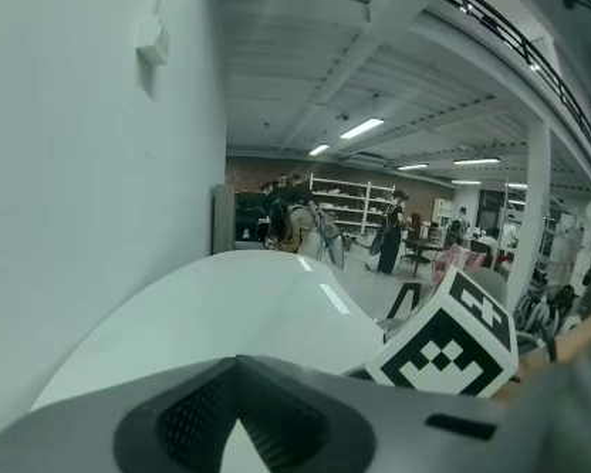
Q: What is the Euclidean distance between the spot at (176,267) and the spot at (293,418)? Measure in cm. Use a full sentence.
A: Measured point to point, the spot at (176,267) and the spot at (293,418) are 76.2 cm apart.
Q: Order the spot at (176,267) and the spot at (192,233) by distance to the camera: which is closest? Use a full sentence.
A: Between the spot at (176,267) and the spot at (192,233), the one more in the foreground is the spot at (176,267).
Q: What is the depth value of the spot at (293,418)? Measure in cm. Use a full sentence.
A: The spot at (293,418) appears at a camera distance of 6.1 cm.
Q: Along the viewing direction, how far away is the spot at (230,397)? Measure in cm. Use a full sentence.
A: Relative to the camera, the spot at (230,397) sits at a depth of 8.1 cm.
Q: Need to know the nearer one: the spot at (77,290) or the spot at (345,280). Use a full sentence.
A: Between the spot at (77,290) and the spot at (345,280), the lens is nearest to the spot at (77,290).
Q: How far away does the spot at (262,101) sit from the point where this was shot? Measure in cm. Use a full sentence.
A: Looking through the camera, the spot at (262,101) is about 321.0 cm away.
